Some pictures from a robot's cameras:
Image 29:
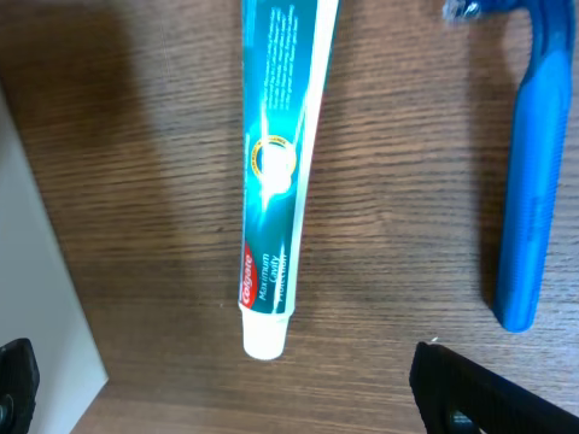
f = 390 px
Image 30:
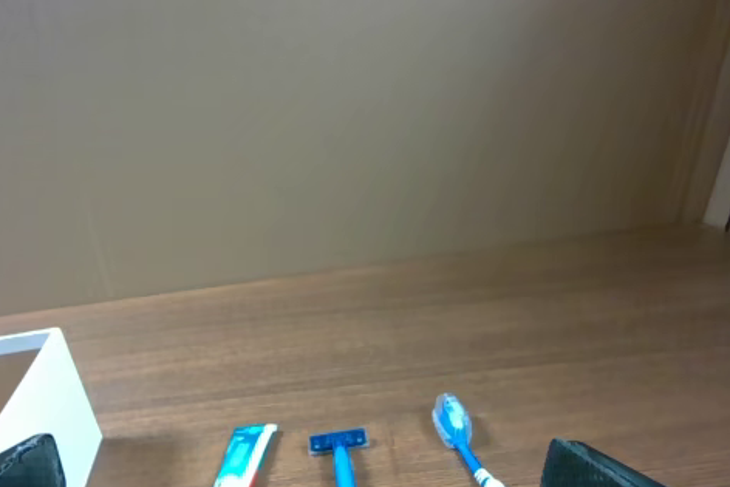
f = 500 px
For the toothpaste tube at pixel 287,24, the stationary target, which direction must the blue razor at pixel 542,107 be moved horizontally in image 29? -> Left
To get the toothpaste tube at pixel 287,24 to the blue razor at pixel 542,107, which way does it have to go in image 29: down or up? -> Down
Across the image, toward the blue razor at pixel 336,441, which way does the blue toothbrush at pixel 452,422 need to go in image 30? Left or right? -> Left
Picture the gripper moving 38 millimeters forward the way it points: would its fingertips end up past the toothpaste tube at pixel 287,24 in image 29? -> No
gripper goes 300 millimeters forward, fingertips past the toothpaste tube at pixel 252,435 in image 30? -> Yes
